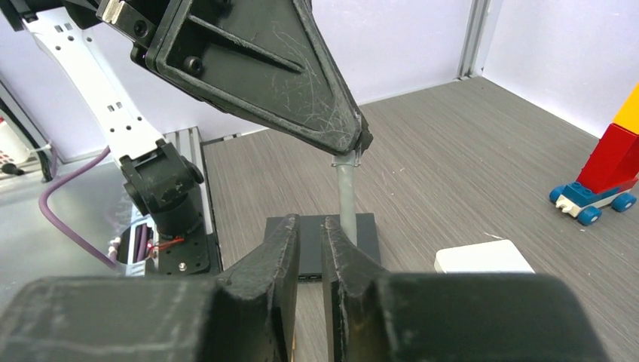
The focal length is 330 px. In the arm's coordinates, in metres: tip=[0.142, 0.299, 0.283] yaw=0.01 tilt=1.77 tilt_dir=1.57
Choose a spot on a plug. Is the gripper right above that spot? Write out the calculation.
Plug: at (348, 158)
Spot straight below the gripper: (308, 224)
Error right in the image ≈ 0.018 m
Error up in the image ≈ 0.000 m
Image right, in the arm's axes = (cos(yaw), sin(yaw)) = (cos(0.01), sin(0.01)) = (1.000, 0.010)
Image up, in the arm's axes = (-sin(yaw), cos(yaw)) = (-0.010, 1.000)
Move = error right × image right + error up × image up = 0.018 × (1.000, 0.010) + 0.000 × (-0.010, 1.000) = (0.018, 0.000) m
New position = tip + move = (0.142, 0.299) + (0.018, 0.000) = (0.160, 0.299) m
Distance to move = √(0.018² + 0.000²) = 0.018 m
Lined up (within 0.02 m)? 0.018 < 0.02, so yes
